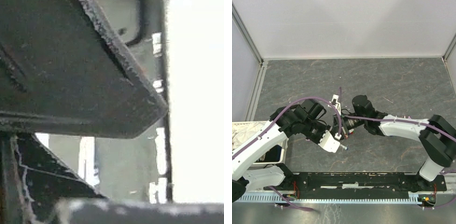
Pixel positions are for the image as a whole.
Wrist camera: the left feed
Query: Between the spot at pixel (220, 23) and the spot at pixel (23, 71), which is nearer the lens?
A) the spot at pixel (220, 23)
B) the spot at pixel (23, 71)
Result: B)
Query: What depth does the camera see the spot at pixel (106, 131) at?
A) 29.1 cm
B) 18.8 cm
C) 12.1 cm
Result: C)
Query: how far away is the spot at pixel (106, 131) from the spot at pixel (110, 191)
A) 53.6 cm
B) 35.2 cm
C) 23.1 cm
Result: C)
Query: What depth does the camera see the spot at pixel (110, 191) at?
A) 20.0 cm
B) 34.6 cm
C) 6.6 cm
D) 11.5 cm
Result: B)
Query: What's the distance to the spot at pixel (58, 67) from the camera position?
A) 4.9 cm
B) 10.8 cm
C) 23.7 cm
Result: B)
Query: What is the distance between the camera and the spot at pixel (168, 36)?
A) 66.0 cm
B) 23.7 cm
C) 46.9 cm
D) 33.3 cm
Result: D)
